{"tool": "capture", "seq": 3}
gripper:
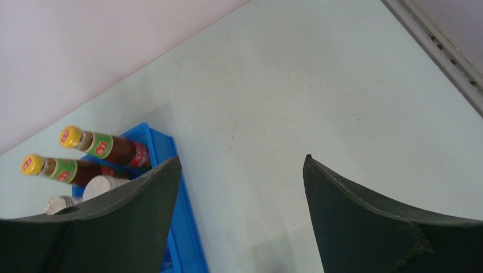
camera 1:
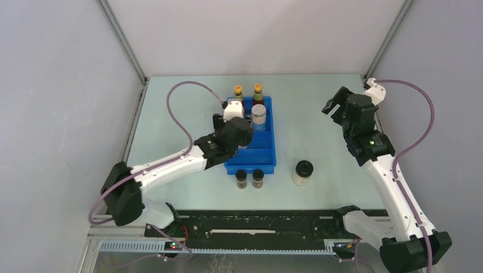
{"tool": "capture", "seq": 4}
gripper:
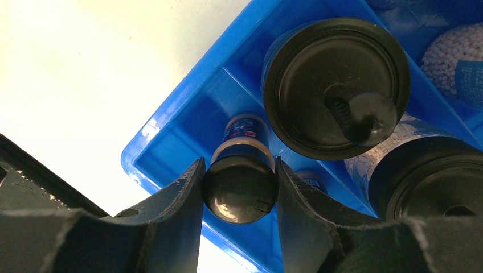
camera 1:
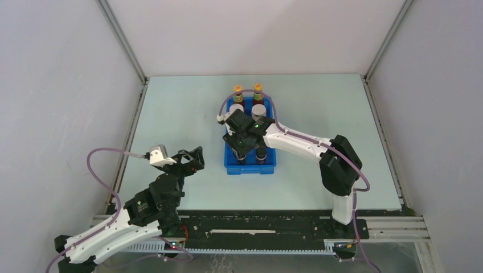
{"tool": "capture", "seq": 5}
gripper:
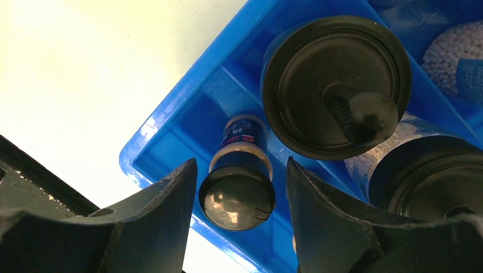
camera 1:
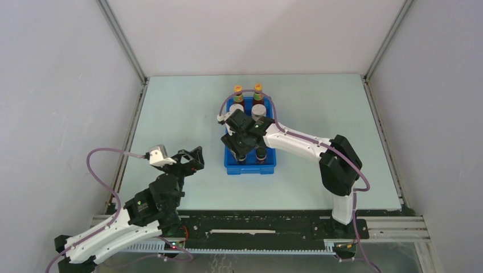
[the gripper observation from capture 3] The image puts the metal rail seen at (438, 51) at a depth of 0.398m.
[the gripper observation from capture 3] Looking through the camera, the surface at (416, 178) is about 0.352m away.
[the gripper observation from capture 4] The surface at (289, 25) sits 0.195m from the camera.
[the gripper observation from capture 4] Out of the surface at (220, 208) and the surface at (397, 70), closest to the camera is the surface at (397, 70).
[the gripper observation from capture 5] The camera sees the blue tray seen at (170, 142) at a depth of 0.206m.
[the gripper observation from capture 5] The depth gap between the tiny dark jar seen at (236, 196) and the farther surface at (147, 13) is 0.077m.
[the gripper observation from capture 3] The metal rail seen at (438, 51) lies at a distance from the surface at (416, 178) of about 0.217m.
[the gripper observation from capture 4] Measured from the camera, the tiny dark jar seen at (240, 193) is 0.124m away.
